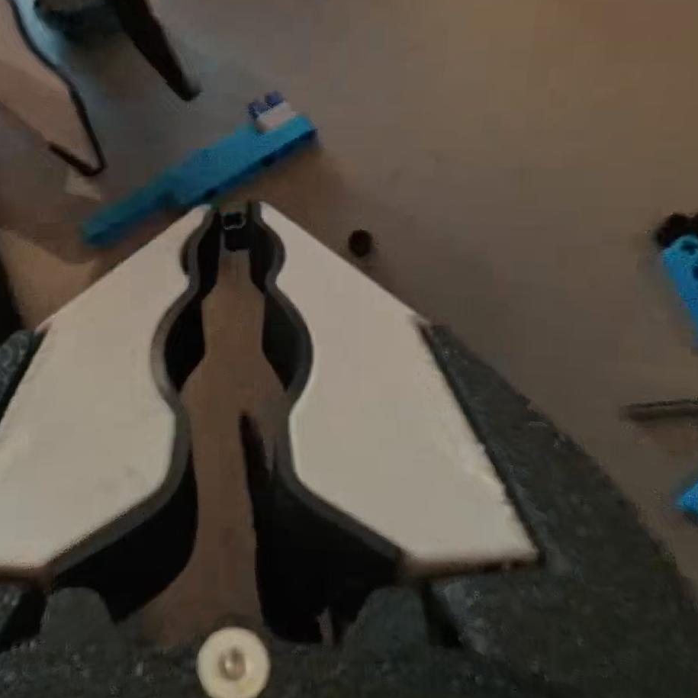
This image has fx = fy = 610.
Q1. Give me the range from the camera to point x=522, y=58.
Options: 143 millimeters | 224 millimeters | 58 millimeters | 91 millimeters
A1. 224 millimeters

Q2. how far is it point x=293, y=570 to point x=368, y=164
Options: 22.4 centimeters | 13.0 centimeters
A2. 13.0 centimeters

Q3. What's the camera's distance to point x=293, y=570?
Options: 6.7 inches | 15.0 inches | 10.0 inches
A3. 6.7 inches

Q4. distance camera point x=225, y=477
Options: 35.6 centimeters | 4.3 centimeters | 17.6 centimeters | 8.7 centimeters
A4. 17.6 centimeters

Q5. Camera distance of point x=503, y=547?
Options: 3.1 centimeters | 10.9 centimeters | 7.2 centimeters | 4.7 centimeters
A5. 7.2 centimeters

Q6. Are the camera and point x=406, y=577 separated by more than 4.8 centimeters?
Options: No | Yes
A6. Yes

